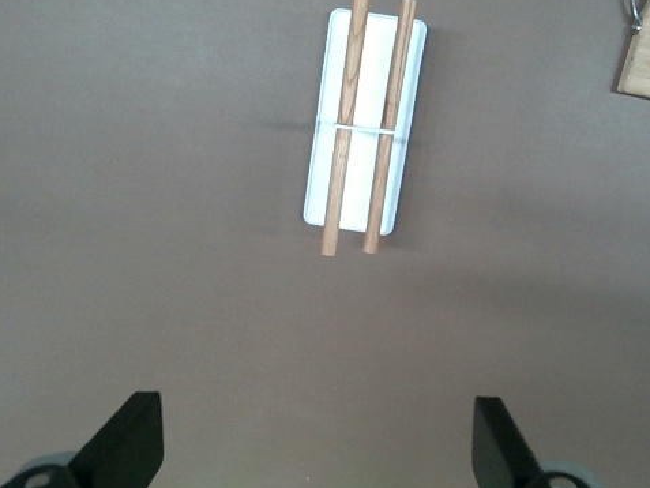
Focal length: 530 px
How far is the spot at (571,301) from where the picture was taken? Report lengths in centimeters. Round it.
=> 62 centimeters.
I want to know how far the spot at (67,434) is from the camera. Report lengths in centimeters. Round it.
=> 72 centimeters.
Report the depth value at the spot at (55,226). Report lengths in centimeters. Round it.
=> 65 centimeters.
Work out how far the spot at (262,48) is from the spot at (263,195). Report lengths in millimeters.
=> 165 millimeters.
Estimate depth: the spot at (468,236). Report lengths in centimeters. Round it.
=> 62 centimeters.
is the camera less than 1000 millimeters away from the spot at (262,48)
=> Yes.
